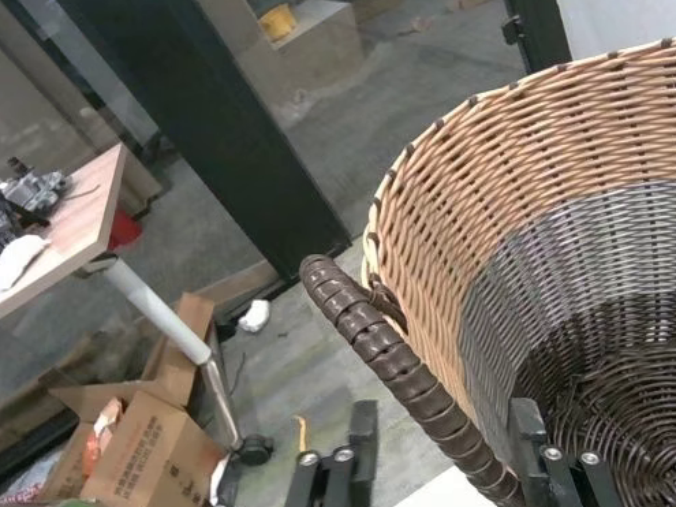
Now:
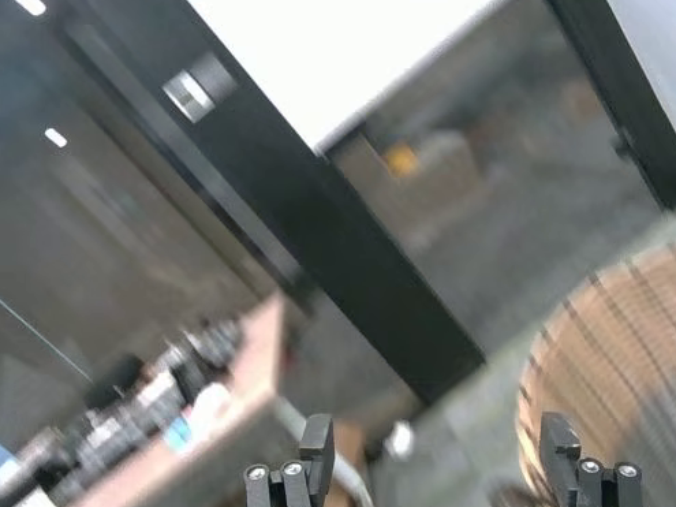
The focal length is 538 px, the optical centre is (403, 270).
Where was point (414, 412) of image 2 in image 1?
[274, 290]
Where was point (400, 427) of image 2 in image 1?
[258, 305]
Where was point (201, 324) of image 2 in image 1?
[13, 167]
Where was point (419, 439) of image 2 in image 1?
[277, 317]
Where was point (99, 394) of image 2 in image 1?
out of view
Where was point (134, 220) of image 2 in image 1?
out of view
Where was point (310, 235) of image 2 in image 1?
[163, 83]
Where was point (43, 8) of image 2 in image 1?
out of view
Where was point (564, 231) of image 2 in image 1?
hidden
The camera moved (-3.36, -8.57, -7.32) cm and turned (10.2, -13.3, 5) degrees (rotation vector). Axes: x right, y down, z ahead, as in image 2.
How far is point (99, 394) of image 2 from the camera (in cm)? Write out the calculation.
In image 1: out of view, so can't triangulate
Depth ≈ 141.8 cm
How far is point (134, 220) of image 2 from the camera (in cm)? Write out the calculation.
In image 1: out of view, so can't triangulate
Depth ≈ 171.2 cm
